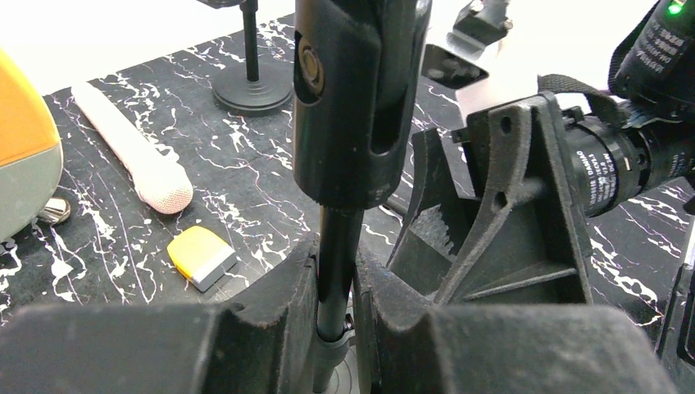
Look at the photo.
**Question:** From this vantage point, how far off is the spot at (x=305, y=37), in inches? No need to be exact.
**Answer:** 3

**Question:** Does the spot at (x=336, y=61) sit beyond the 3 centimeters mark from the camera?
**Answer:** Yep

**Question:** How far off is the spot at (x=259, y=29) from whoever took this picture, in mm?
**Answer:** 617

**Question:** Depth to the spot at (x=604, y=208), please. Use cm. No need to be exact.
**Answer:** 19

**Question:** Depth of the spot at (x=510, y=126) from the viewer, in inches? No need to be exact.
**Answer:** 6

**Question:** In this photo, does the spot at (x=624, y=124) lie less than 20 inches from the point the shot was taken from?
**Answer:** Yep

